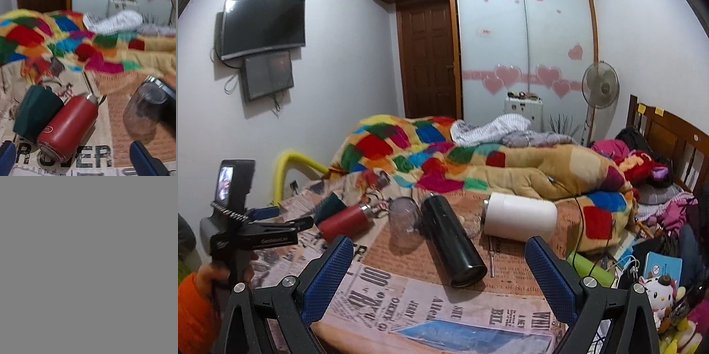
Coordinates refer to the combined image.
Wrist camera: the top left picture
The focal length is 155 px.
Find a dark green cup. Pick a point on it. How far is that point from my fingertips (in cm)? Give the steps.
Where the fingertips would meet: at (72, 141), depth ≈ 13.1 cm
Dark green cup: at (37, 112), depth ≈ 24.5 cm
Ahead = object depth − fingertip depth = 24.5 − 13.1 = 11.4 cm
Right of the fingertips ≈ -5.7 cm
Down from the fingertips ≈ -1.6 cm
Distance = √(ahead² + right² + down²) = √(11.4² + (-5.7)² + (-1.6)²) = 12.8 cm
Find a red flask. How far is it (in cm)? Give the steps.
Location: (70, 125)
Edge pixels: (56, 114), (84, 137)
Size in the image = √((84 − 56)² + (137 − 114)²) = 36 px
True size ≈ 5.9 cm
Depth = focal length × true size / size in the image = 155 × 5.9 / 36 = 25.4 cm
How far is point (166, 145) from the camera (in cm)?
25.1
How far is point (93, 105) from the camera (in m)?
0.264
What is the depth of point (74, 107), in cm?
25.4
